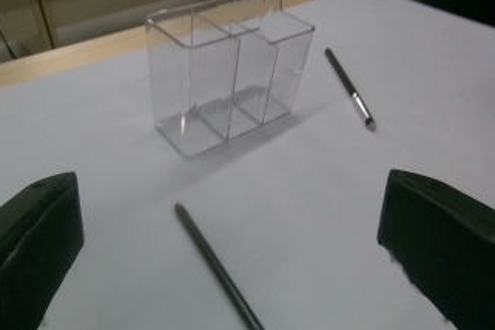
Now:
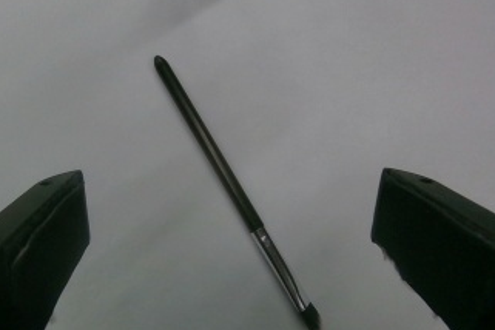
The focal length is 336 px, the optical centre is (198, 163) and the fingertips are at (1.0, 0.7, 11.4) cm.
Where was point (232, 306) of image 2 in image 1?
out of view
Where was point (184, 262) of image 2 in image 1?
out of view
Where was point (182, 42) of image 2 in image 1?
[195, 195]
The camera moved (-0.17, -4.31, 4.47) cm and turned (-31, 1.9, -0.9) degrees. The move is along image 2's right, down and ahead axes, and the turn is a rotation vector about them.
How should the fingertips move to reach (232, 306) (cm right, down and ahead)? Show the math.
Match in image 1: out of view, so can't triangulate
Estimated depth ≈ 15.5 cm
Right of the camera = (x - centre x) · depth / focal length = (232 - 198) · 15.5 / 336 = 1.6 cm
Down from the camera = (y - centre y) · depth / focal length = (306 - 163) · 15.5 / 336 = 6.6 cm
Offset = (right, down, depth) - fingertips = (1.6, 6.6, 15.5) - (1.0, 0.7, 11.4) = (0.6, 5.9, 4.1) cm
Between the fingers? no
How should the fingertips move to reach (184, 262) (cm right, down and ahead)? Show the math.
Match in image 1: out of view, so can't triangulate
Estimated depth ≈ 15.8 cm
Right of the camera = (x - centre x) · depth / focal length = (184 - 198) · 15.8 / 336 = -0.7 cm
Down from the camera = (y - centre y) · depth / focal length = (262 - 163) · 15.8 / 336 = 4.7 cm
Offset = (right, down, depth) - fingertips = (-0.7, 4.7, 15.8) - (1.0, 0.7, 11.4) = (-1.7, 4.0, 4.4) cm
Between the fingers? no
